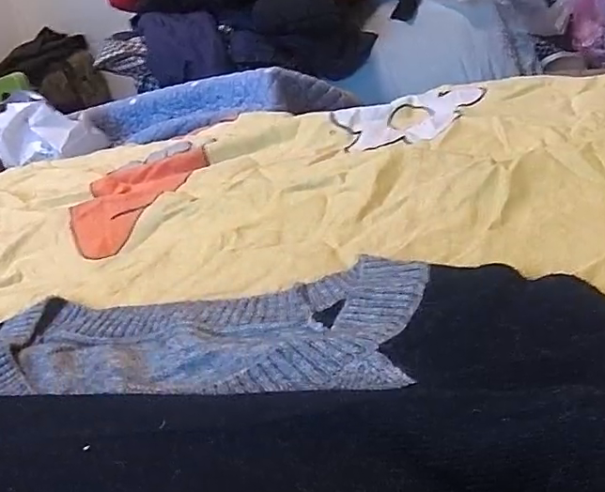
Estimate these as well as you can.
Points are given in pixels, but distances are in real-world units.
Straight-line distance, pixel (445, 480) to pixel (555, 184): 0.20 meters.
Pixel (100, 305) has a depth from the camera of 0.33 meters.
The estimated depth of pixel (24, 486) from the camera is 0.19 meters.
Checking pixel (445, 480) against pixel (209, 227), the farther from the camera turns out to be pixel (209, 227).
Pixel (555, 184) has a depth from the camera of 0.31 meters.
